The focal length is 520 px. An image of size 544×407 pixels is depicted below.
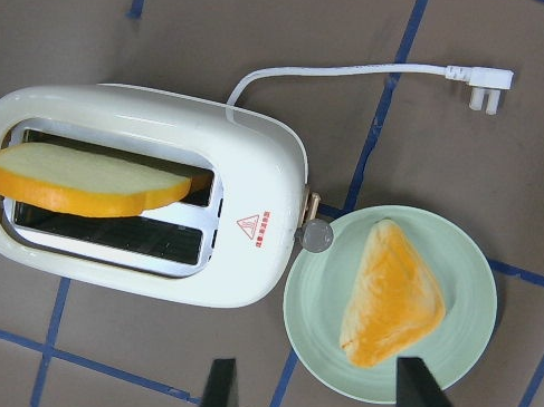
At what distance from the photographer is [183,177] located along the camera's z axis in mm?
353

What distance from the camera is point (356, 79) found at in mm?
467

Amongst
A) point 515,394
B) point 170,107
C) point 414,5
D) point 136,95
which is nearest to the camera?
point 170,107

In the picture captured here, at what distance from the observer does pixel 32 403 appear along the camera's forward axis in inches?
22.24

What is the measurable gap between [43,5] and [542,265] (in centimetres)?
52.9

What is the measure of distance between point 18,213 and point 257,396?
311 mm

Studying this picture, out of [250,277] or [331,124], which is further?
[331,124]

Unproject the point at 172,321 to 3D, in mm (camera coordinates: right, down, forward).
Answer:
(-102, 121, 532)

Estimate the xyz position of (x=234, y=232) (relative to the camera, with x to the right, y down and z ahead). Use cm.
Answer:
(-2.5, 1.9, 34.4)

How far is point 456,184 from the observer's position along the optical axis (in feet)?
1.575

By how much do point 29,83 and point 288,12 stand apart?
254 mm

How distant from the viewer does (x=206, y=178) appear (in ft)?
1.215

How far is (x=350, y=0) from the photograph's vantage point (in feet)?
1.488

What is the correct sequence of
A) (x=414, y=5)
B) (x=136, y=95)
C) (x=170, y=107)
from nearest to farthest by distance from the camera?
1. (x=170, y=107)
2. (x=136, y=95)
3. (x=414, y=5)

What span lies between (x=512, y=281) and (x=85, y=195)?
403mm

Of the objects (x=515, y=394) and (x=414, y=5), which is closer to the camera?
(x=414, y=5)

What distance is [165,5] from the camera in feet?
1.531

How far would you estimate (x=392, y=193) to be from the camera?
1.596 ft

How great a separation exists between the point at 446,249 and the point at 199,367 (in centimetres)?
27.7

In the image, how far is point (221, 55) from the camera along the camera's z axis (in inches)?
18.57

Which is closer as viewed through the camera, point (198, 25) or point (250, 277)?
point (250, 277)

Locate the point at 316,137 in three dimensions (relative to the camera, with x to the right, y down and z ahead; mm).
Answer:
(42, -62, 481)

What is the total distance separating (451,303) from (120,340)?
338mm
